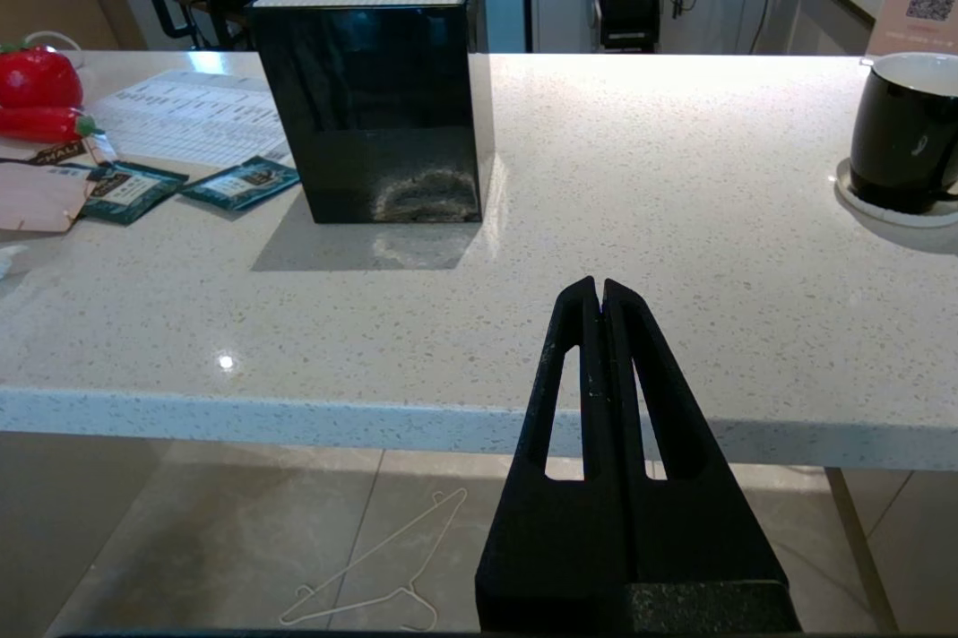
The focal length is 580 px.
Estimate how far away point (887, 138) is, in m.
0.420
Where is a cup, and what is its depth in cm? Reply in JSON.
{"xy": [936, 95], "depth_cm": 38.6}
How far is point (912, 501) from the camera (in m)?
1.010
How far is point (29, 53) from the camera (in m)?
0.591
